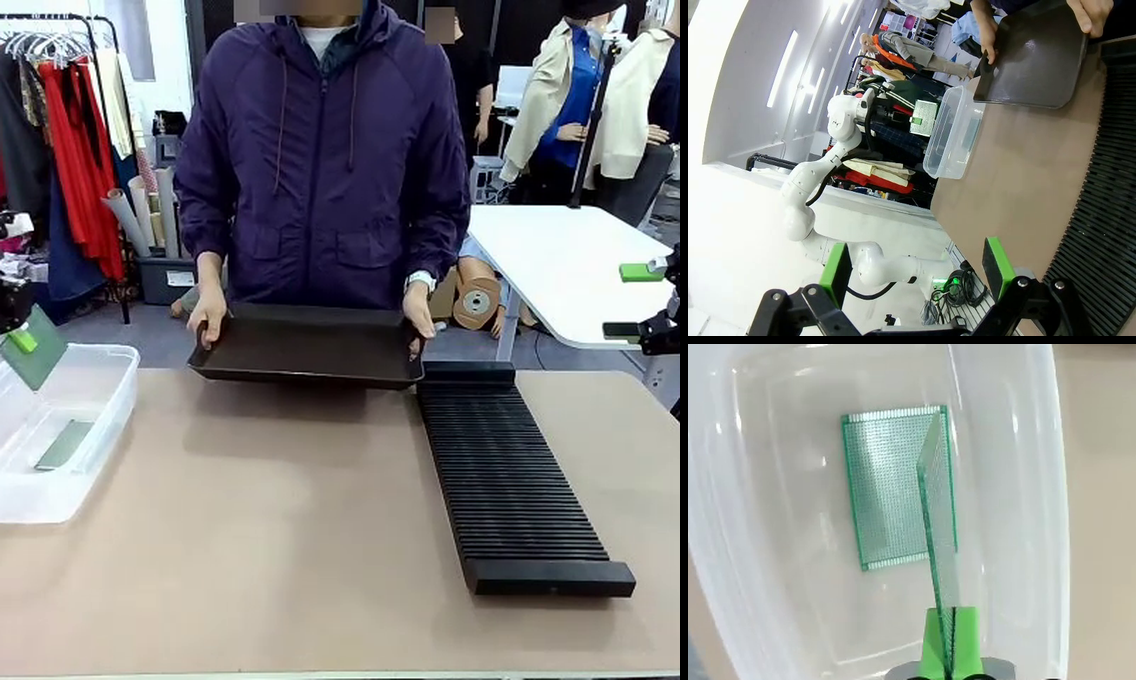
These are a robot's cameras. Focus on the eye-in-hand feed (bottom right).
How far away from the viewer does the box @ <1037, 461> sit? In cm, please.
25.8 cm
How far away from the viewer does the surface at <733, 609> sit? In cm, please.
30.4 cm
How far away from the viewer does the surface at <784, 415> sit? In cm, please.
28.9 cm
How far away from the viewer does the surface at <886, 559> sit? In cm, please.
33.4 cm
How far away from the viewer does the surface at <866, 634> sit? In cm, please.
34.6 cm
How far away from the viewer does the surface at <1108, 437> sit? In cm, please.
36.6 cm
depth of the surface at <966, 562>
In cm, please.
35.3 cm
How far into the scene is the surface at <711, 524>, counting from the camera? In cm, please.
21.3 cm
